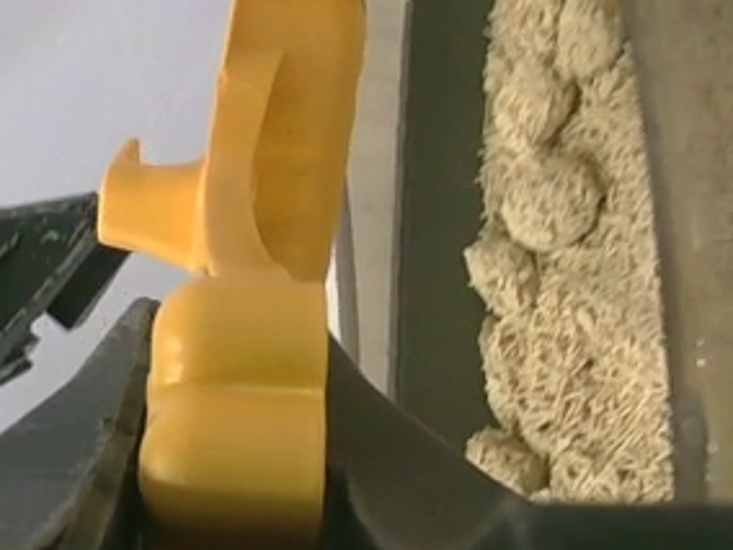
[INFO] point <705, 303> depth from viewpoint: 17.8 cm.
[INFO] point <452, 264> depth from viewpoint: 41.2 cm.
[INFO] point <654, 55> depth from viewpoint: 18.9 cm.
[INFO] point <434, 349> depth from viewpoint: 40.0 cm.
[INFO] point <249, 391> depth from viewpoint: 9.7 cm.
